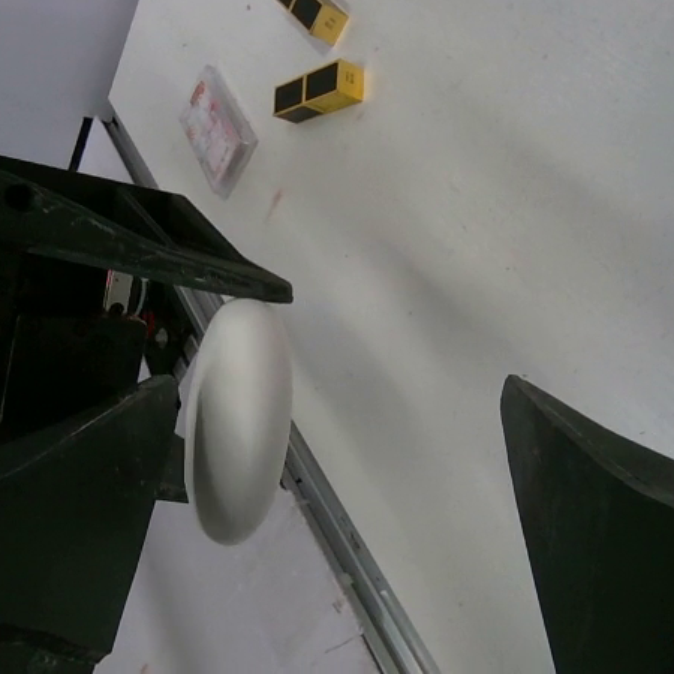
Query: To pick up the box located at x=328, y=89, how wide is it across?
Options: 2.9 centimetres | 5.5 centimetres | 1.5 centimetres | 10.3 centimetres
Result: 2.9 centimetres
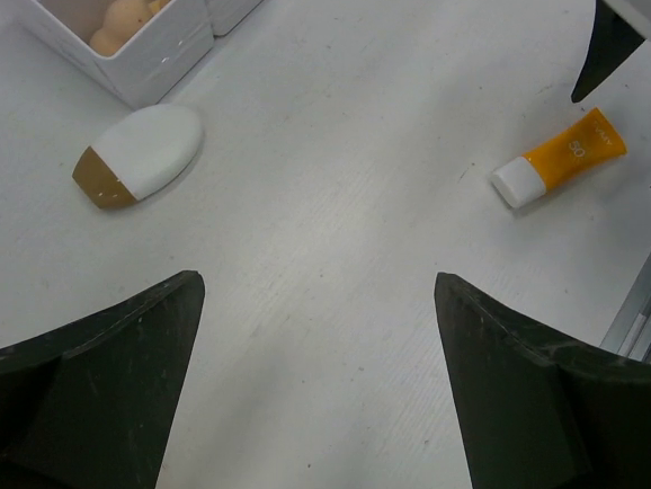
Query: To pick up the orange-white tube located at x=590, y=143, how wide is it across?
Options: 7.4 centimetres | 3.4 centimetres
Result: 3.4 centimetres
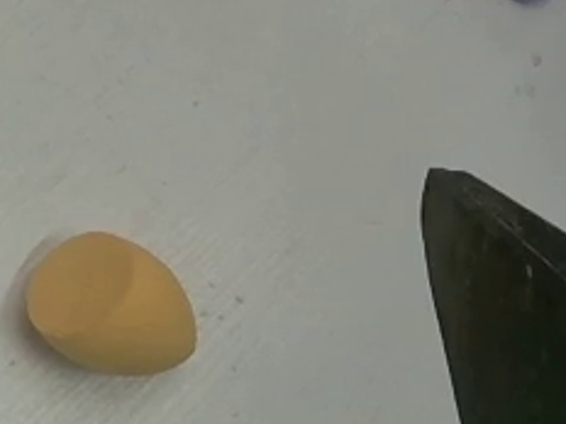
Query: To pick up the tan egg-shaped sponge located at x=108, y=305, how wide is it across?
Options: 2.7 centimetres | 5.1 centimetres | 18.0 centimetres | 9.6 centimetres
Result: 5.1 centimetres
